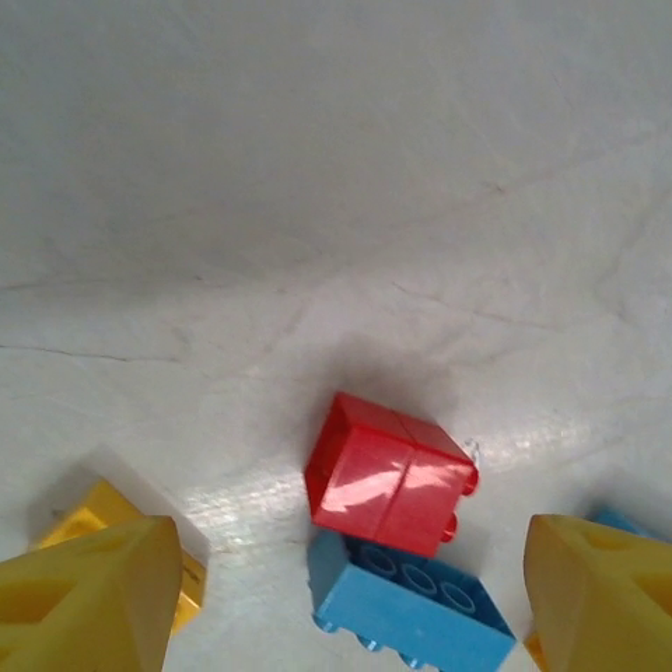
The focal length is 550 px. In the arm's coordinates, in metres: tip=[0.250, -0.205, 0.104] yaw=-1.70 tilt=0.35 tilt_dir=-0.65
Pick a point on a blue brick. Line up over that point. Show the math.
Blue brick: pixel (412, 609)
Where the gripper would land: (300, 407)
Gap right in the picture ≈ 0.029 m
Gap up in the picture ≈ -0.056 m
Picture right, in the arm's axes = (cos(yaw), sin(yaw)) = (cos(-1.70), sin(-1.70)) = (-0.129, -0.992)
Picture up, in the arm's axes = (-sin(yaw), cos(yaw)) = (0.992, -0.129)
Move = gap right · picture right + gap up · picture up = 0.029 · (-0.129, -0.992) + (-0.056) · (0.992, -0.129) = (-0.059, -0.022) m
New position = tip + move = (0.250, -0.205) + (-0.059, -0.022) = (0.191, -0.227) m
Length of the move = √((-0.059)² + (-0.022)²) = 0.063 m
Lined up to begin with (within 0.02 m)? 0.063 ≥ 0.02, so no
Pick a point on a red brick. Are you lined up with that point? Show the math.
Red brick: pixel (391, 472)
Where the gripper would land: (300, 407)
Gap right in the picture ≈ 0.022 m
Gap up in the picture ≈ -0.010 m
Picture right, in the arm's axes = (cos(yaw), sin(yaw)) = (cos(-1.70), sin(-1.70)) = (-0.129, -0.992)
Picture up, in the arm's axes = (-sin(yaw), cos(yaw)) = (0.992, -0.129)
Move = gap right · picture right + gap up · picture up = 0.022 · (-0.129, -0.992) + (-0.010) · (0.992, -0.129) = (-0.013, -0.021) m
New position = tip + move = (0.250, -0.205) + (-0.013, -0.021) = (0.237, -0.226) m
Length of the move = √((-0.013)² + (-0.021)²) = 0.025 m
Lined up (within 0.02 m)? 0.025 ≥ 0.02, so no
